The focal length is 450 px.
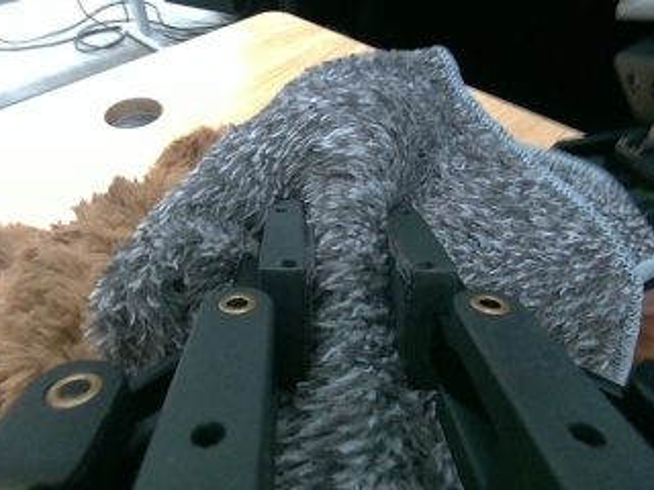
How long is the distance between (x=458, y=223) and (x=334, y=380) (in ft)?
0.210

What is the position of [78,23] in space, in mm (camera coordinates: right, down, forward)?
(-1086, -970, 1886)

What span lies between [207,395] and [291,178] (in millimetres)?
66

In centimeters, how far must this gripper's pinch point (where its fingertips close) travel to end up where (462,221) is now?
4.2

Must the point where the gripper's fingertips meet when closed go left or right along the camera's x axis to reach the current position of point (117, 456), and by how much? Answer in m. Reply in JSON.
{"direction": "left", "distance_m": 0.027}

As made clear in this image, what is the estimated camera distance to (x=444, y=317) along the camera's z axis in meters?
0.082

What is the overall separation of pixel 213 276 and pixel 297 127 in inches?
1.74

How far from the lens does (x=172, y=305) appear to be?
100 mm

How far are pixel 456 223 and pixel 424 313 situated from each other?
0.050 m

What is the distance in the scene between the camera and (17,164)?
32.7 cm

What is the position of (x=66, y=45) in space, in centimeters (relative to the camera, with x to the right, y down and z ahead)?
(-107.6, -82.4, 178.0)

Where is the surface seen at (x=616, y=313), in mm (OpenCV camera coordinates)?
(74, 18, 116)

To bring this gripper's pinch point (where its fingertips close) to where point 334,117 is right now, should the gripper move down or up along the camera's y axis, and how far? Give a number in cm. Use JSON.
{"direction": "up", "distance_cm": 2.8}

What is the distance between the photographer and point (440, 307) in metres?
0.083

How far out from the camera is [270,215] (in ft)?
0.330

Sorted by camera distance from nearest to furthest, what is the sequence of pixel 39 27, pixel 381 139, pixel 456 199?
1. pixel 381 139
2. pixel 456 199
3. pixel 39 27

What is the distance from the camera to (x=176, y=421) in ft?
0.169

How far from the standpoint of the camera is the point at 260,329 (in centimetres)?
6.8

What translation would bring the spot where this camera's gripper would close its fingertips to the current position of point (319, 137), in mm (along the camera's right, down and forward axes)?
(-3, -22, 3)

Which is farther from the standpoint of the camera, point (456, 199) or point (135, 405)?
point (456, 199)

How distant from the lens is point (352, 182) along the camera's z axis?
0.102 meters

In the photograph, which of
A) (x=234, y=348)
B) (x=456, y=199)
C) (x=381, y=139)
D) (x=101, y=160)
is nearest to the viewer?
(x=234, y=348)

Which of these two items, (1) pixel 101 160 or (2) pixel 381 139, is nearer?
(2) pixel 381 139

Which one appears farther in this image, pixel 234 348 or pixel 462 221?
pixel 462 221

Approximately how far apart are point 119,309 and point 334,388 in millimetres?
52

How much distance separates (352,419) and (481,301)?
32mm

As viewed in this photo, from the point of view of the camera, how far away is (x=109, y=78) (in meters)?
0.421
